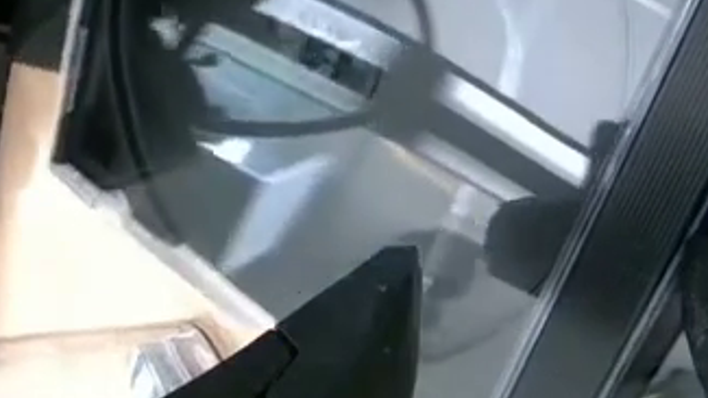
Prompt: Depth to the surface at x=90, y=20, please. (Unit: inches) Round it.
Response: 8 in

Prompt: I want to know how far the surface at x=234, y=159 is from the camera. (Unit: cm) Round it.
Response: 20 cm

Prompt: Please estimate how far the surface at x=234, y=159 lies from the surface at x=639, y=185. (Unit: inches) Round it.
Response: 5 in

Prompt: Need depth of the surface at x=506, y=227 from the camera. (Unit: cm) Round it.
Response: 13 cm

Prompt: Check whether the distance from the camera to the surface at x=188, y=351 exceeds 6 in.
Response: yes

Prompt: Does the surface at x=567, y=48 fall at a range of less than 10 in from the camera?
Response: yes

